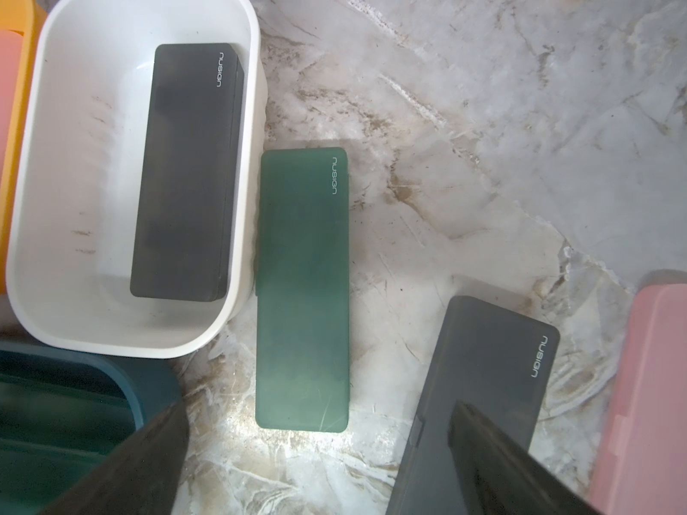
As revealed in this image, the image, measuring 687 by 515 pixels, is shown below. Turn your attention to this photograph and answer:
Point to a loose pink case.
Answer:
[680, 378]

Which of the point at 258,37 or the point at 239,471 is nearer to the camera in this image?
the point at 258,37

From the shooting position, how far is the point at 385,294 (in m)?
0.239

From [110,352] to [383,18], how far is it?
0.322m

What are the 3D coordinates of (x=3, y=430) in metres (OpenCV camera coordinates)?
(-0.267, 0.127, 0.205)

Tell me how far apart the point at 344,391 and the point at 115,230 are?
23.5 cm

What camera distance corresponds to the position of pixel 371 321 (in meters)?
0.238

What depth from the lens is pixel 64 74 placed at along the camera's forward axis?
0.202 metres

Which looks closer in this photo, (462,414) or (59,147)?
(462,414)

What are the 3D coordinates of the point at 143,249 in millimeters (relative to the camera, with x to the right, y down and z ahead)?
(-156, -6, 213)

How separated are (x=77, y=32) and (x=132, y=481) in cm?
29.6

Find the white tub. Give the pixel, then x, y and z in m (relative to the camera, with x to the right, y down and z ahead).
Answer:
[25, 178], at (-0.219, -0.051, 0.181)

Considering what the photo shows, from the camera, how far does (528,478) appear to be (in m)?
0.067

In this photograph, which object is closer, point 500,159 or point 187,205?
point 187,205

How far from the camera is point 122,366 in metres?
0.176

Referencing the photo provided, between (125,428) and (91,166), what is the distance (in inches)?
7.86

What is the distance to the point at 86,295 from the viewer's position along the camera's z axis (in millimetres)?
219

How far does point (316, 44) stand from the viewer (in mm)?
256

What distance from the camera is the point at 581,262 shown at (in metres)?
0.240

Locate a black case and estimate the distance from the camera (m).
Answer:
[188,170], 0.218 m

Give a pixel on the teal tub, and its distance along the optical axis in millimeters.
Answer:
(105, 363), 170 millimeters
